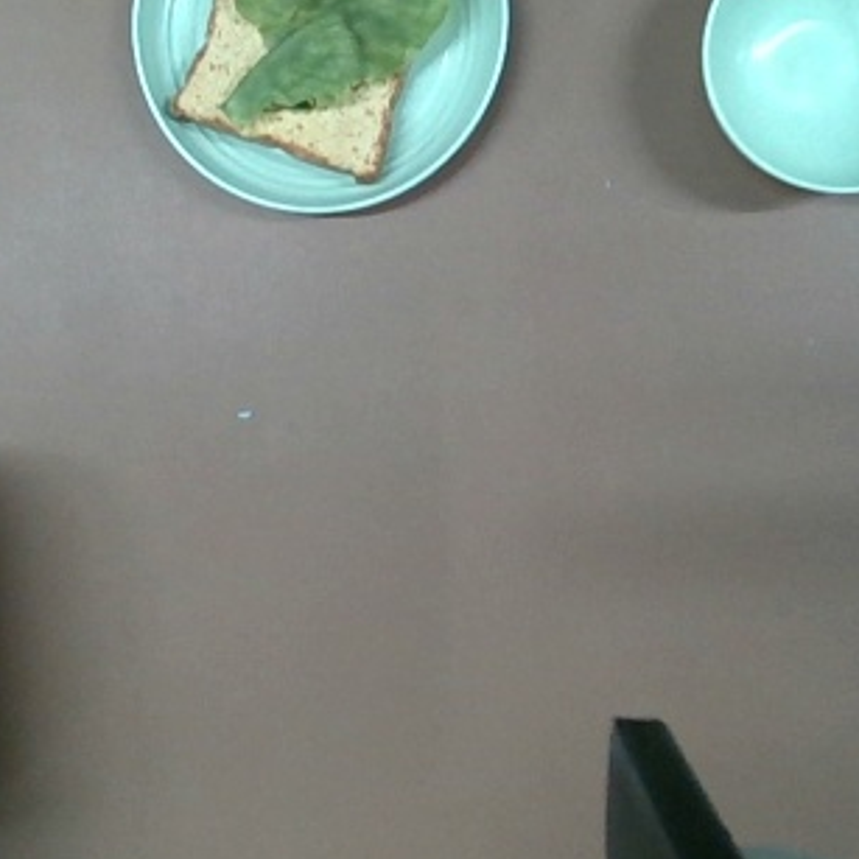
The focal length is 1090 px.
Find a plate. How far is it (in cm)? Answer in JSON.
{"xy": [451, 82], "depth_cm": 57.2}
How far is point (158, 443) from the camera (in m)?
0.613
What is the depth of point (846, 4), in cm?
54.0
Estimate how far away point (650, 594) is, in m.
0.586
